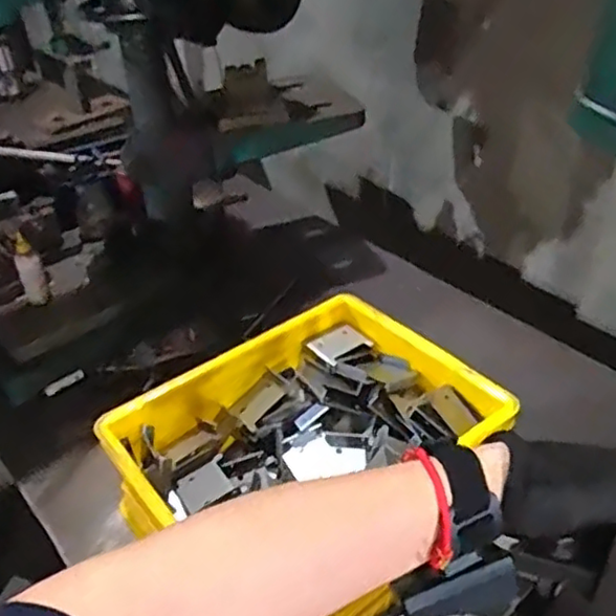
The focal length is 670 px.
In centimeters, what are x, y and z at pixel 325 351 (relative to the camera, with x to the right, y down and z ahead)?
(2.0, 5.0, 77.0)

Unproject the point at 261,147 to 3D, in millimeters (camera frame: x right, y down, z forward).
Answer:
(-82, -282, 1187)

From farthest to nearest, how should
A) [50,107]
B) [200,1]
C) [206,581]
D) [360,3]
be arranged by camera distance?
1. [50,107]
2. [360,3]
3. [200,1]
4. [206,581]

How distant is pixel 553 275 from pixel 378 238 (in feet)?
1.68

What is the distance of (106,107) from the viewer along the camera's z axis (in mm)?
1979

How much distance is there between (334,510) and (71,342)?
0.85m

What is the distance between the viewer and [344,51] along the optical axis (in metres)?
1.62

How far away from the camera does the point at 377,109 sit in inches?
64.05

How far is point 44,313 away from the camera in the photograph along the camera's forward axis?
1092mm

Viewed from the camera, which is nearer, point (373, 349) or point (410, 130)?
point (373, 349)

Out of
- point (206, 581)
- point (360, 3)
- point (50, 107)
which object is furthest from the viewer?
point (50, 107)

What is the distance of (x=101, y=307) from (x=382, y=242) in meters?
0.88

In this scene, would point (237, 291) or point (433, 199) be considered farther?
point (433, 199)

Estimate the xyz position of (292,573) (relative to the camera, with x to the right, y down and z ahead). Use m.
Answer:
(-0.007, 0.122, 0.307)

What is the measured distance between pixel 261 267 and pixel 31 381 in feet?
1.42

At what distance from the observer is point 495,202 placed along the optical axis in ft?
4.99

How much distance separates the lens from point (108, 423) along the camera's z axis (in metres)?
0.65

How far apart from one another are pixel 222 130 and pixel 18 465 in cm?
62.3

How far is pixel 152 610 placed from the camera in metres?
0.28

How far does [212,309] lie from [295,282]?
0.16 metres

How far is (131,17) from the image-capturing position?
1061 millimetres

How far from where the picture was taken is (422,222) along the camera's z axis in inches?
66.22

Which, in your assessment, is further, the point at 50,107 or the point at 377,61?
the point at 50,107
